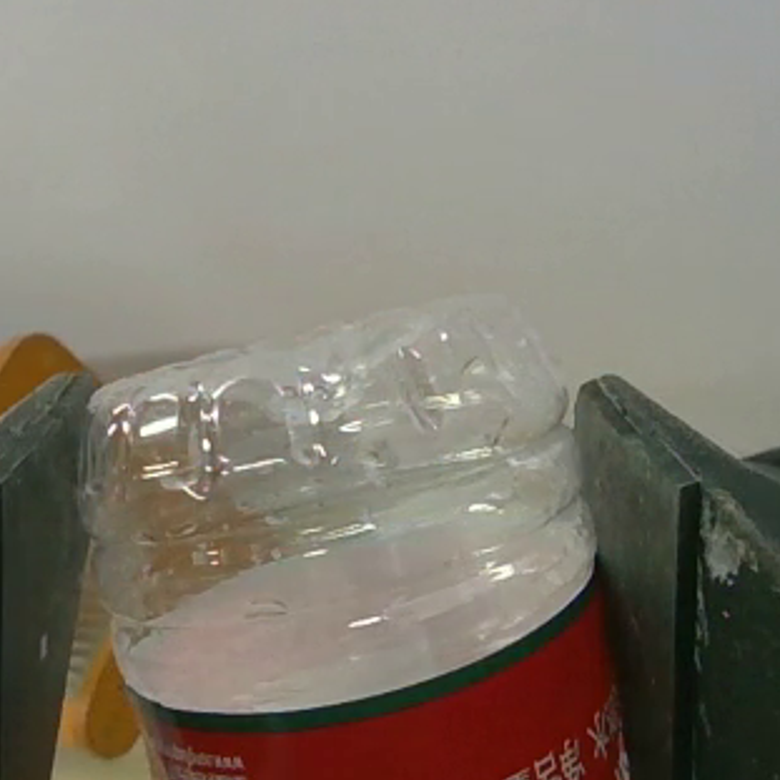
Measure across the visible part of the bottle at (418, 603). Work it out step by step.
Physical size ~ 5.2 cm
Endpoints: (117, 657), (592, 573)
Apparent size = sqrt((592 - 117)**2 + (657 - 573)**2) = 482 px
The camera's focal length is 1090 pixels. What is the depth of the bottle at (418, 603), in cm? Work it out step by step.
Distance from the camera = focal length * physical size / apparent size = 1090 * 5.2 / 482 = 11.8 cm
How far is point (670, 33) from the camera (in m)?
0.377
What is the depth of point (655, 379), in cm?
53.9
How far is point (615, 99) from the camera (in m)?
0.406
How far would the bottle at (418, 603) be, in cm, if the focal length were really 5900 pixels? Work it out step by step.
Distance from the camera = focal length * physical size / apparent size = 5900 * 5.2 / 482 = 63.7 cm
